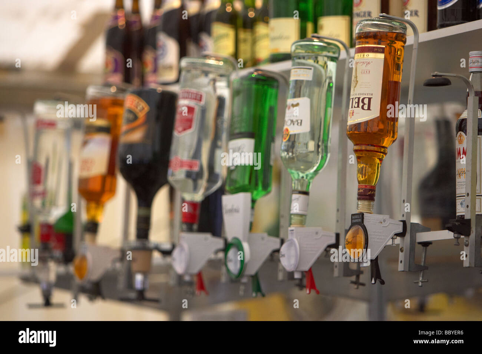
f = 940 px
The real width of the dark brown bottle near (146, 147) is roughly 0.1 m.
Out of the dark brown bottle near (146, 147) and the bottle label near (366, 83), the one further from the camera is the dark brown bottle.
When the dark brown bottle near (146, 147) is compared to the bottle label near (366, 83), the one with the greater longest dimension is the dark brown bottle.
